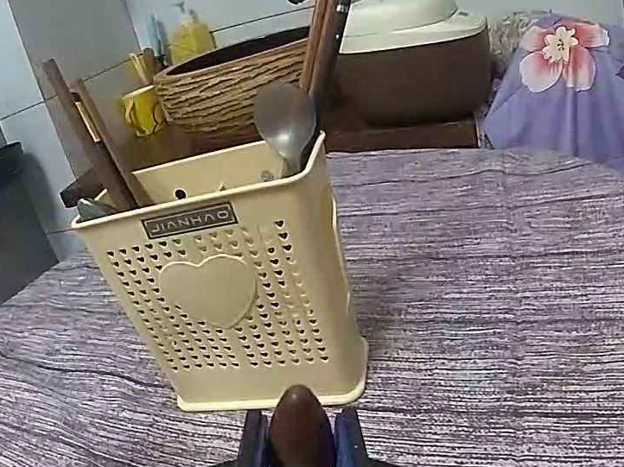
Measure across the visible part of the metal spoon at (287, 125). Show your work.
Real size ≈ 3.5 cm
Opposite edges: (263, 140), (315, 109)
Size in pixels = √((315 - 263)² + (140 - 109)²) = 61 px
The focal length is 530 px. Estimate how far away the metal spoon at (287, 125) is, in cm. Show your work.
Distance from the camera = focal length · real size / size in pixels = 530 · 3.5 / 61 = 30.4 cm
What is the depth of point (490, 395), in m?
0.301
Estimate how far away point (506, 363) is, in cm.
31.8
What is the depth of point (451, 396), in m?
0.310
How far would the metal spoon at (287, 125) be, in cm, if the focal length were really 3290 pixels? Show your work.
Distance from the camera = focal length · real size / size in pixels = 3290 · 3.5 / 61 = 188.8 cm
